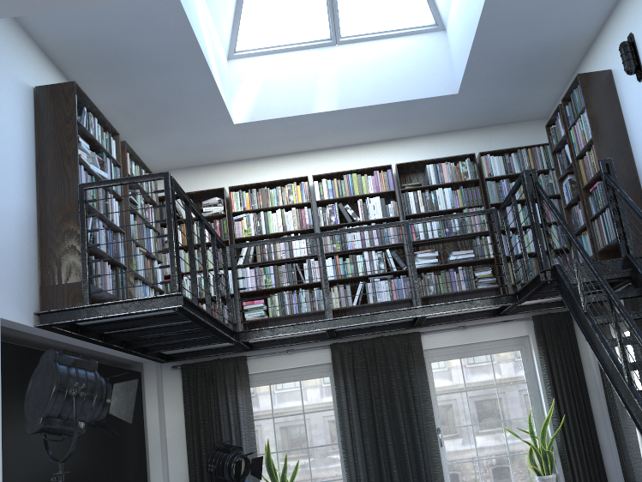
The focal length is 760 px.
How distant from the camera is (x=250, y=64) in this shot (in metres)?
7.57

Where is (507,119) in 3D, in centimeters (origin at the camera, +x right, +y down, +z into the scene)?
(204, -133, 825)

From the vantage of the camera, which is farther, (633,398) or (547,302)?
(547,302)

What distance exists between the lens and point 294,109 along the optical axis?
744cm

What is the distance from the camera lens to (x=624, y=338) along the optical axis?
5.08 meters

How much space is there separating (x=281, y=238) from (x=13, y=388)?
3063 mm

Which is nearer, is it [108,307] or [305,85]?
[108,307]

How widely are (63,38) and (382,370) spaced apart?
437 centimetres

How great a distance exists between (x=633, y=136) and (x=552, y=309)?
2.36m

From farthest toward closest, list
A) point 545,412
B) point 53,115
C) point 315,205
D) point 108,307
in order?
point 315,205 → point 545,412 → point 53,115 → point 108,307

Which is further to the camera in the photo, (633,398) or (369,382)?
(369,382)

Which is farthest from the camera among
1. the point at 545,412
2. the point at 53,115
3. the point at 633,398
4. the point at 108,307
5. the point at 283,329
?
the point at 545,412

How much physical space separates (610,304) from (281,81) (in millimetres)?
4062

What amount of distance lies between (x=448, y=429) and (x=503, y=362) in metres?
0.90

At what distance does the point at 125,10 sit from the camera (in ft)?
17.3

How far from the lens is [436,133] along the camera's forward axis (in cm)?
839

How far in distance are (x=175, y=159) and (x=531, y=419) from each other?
4560mm

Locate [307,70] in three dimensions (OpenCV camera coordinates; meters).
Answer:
(-0.14, -1.70, 7.52)

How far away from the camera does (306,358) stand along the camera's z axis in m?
7.92

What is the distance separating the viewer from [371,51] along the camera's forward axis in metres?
7.53

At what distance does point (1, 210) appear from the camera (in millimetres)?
4630

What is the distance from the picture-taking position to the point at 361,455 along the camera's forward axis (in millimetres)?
7572

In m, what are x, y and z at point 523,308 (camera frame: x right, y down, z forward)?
(2.10, 0.70, 7.86)
